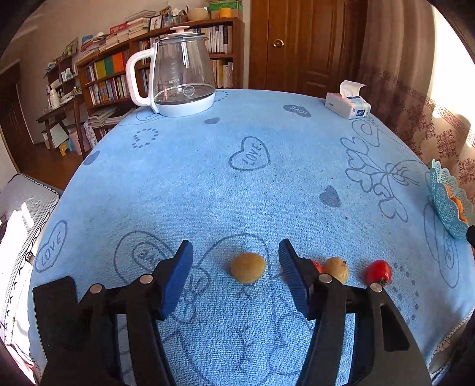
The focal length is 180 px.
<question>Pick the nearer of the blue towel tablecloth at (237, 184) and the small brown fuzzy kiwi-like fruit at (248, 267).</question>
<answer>small brown fuzzy kiwi-like fruit</answer>
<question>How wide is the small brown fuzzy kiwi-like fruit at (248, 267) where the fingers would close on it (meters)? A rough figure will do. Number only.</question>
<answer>0.03</answer>
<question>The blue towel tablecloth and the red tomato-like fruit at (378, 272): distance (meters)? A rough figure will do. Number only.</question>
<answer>0.18</answer>
